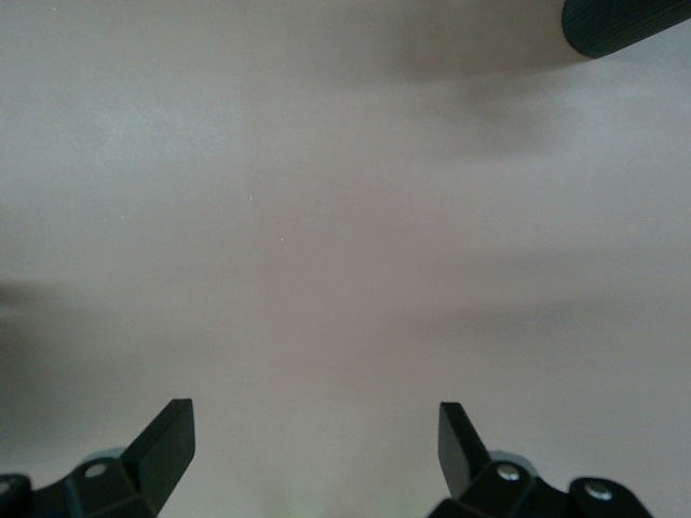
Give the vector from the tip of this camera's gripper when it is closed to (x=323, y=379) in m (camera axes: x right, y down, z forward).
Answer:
(-0.025, 0.110, 0.434)

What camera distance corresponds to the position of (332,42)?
0.51 m

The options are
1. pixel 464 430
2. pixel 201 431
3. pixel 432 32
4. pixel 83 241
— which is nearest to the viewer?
pixel 464 430

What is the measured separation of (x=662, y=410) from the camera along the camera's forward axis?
618mm

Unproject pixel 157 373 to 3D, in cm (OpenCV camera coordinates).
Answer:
(-27.3, 16.2, 59.2)

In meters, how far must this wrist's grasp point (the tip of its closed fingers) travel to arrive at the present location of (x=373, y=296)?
0.41

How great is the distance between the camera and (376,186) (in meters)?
0.55

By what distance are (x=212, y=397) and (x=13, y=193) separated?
1.238 feet

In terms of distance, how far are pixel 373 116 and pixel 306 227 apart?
166mm

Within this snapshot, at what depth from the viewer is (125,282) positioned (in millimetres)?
565

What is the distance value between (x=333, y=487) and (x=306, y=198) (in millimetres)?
438

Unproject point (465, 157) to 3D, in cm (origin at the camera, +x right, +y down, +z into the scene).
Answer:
(15.2, -13.4, 53.9)

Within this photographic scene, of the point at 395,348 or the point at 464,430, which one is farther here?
the point at 395,348

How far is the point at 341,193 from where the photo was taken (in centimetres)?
54.6

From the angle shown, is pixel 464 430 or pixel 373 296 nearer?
pixel 464 430

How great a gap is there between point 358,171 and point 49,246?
42.5cm

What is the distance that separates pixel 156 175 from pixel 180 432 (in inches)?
18.60

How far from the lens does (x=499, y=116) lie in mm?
529

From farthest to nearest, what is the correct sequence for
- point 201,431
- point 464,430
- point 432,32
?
1. point 201,431
2. point 432,32
3. point 464,430

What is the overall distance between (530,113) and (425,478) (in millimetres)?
543

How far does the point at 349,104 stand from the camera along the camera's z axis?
1.717 ft

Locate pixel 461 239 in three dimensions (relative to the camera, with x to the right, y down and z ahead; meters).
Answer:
(0.152, -0.029, 0.561)

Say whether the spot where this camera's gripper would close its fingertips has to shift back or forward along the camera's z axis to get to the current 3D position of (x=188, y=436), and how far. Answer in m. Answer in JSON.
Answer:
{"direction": "back", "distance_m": 0.019}

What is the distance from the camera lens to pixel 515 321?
23.05 inches

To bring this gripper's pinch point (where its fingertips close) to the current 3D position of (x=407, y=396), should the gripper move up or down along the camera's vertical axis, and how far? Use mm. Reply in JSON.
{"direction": "down", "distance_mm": 138}

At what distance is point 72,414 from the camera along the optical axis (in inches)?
23.76

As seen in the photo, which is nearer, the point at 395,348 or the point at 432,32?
the point at 432,32
